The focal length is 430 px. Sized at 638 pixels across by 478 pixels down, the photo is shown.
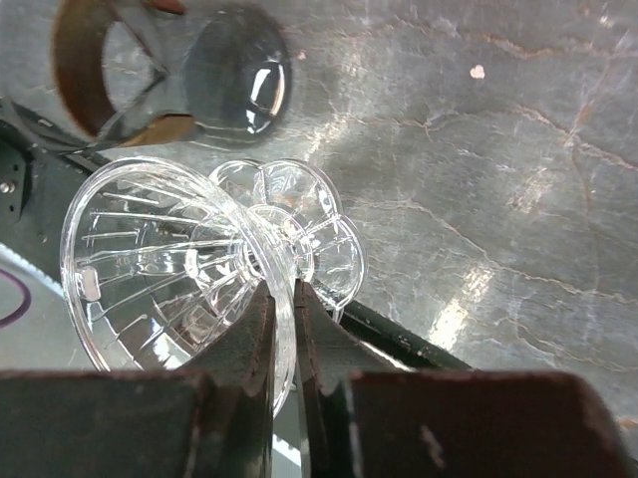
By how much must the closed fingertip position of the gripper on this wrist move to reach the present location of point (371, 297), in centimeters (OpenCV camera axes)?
(4.5, 1.9, 12.9)

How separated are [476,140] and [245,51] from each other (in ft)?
0.481

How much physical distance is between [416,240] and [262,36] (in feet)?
0.503

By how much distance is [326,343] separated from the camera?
0.296 ft

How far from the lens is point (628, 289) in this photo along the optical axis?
0.227 m

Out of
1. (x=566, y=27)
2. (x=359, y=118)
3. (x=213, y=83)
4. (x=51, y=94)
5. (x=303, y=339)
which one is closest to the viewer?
(x=303, y=339)

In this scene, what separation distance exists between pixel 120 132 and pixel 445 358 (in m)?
0.225

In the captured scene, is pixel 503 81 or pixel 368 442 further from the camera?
pixel 503 81

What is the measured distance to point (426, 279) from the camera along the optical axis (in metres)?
0.262

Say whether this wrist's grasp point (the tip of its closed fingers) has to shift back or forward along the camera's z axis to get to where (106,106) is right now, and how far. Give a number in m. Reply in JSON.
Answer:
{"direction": "forward", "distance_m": 0.061}

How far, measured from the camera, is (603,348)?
0.781 feet

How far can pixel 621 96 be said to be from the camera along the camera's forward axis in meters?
0.207

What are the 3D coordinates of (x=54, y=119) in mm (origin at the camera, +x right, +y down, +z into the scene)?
(-216, -98, 335)

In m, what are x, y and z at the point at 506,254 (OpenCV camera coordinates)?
(0.103, 0.009, 0.243)

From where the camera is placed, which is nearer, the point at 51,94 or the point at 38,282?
the point at 51,94

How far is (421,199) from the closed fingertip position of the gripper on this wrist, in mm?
131

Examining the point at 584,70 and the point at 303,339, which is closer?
the point at 303,339

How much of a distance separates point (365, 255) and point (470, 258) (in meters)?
0.061

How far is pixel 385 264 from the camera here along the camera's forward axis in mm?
269

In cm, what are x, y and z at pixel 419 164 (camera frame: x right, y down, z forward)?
(5.6, -4.2, 24.7)

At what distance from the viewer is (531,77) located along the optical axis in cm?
21.7

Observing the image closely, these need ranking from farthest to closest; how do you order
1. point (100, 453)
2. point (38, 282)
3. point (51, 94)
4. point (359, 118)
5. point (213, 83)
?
point (38, 282) → point (51, 94) → point (213, 83) → point (359, 118) → point (100, 453)

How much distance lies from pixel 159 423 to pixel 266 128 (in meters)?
0.257

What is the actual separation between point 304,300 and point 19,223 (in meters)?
0.373

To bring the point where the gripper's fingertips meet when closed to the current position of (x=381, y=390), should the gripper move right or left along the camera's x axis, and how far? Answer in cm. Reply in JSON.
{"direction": "right", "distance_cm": 1.7}

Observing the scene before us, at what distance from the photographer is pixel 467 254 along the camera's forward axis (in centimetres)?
25.0

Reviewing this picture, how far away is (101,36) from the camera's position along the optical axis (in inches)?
7.94
